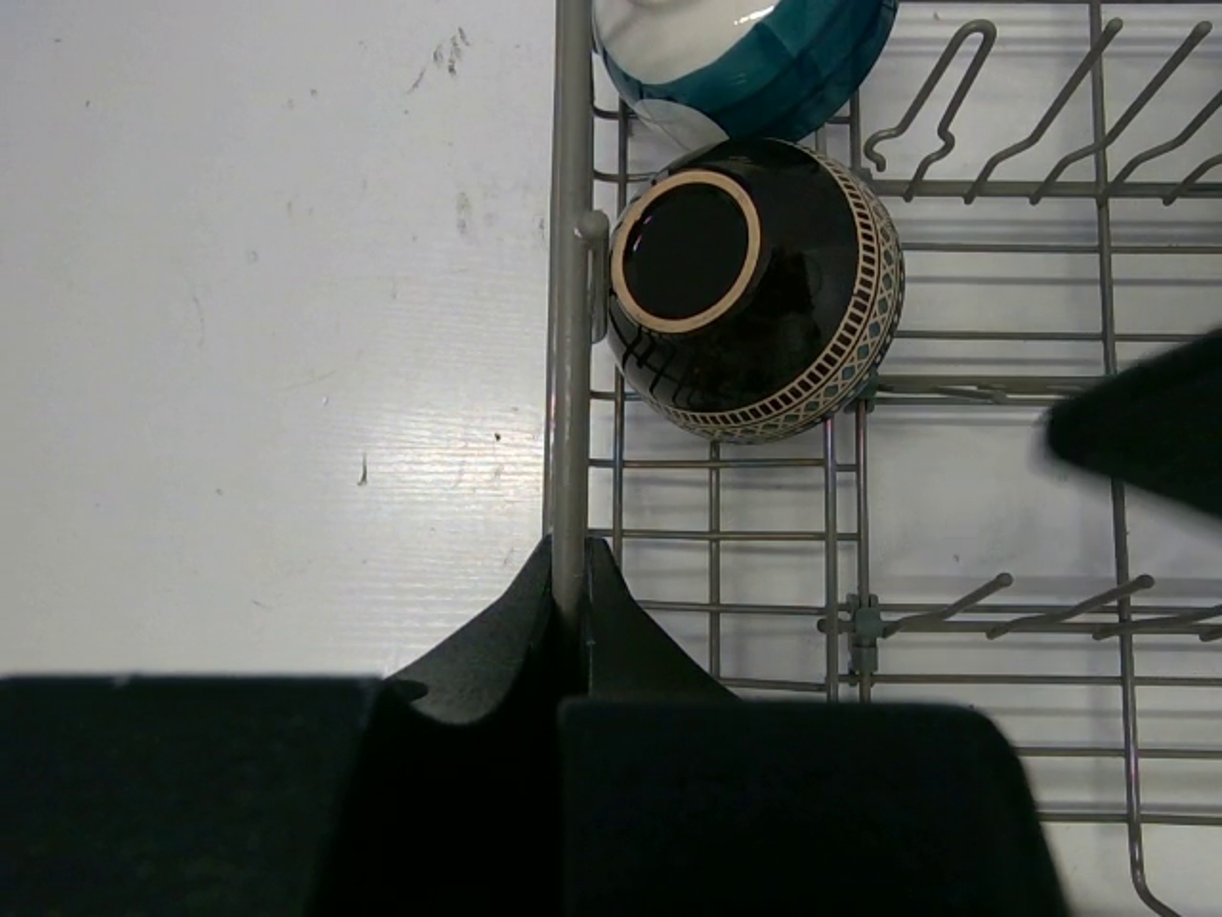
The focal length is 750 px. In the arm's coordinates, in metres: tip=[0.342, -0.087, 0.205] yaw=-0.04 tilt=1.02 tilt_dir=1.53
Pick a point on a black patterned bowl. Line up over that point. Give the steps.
Black patterned bowl: pixel (755, 287)
Going straight down, the gripper lands at: (595, 560)
Gap right in the picture ≈ 0.049 m
Gap up in the picture ≈ 0.081 m
Picture right, in the arm's axes = (cos(yaw), sin(yaw)) = (cos(-0.04), sin(-0.04)) = (0.999, -0.040)
Picture up, in the arm's axes = (-sin(yaw), cos(yaw)) = (0.040, 0.999)
Move = gap right × picture right + gap up × picture up = 0.049 × (0.999, -0.040) + 0.081 × (0.040, 0.999) = (0.052, 0.079) m
Target = tip + move = (0.342, -0.087) + (0.052, 0.079) = (0.394, -0.008) m
Distance to move = √(0.052² + 0.079²) = 0.095 m
Lined up to begin with (within 0.02 m)? 0.095 ≥ 0.02, so no
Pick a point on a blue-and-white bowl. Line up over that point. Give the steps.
Blue-and-white bowl: pixel (745, 48)
Going straight down, the gripper lands at: (595, 560)
Gap right in the picture ≈ 0.047 m
Gap up in the picture ≈ 0.158 m
Picture right, in the arm's axes = (cos(yaw), sin(yaw)) = (cos(-0.04), sin(-0.04)) = (0.999, -0.040)
Picture up, in the arm's axes = (-sin(yaw), cos(yaw)) = (0.040, 0.999)
Move = gap right × picture right + gap up × picture up = 0.047 × (0.999, -0.040) + 0.158 × (0.040, 0.999) = (0.053, 0.156) m
Target = tip + move = (0.342, -0.087) + (0.053, 0.156) = (0.395, 0.069) m
Distance to move = √(0.053² + 0.156²) = 0.165 m
Lined up to begin with (within 0.02 m)? 0.165 ≥ 0.02, so no
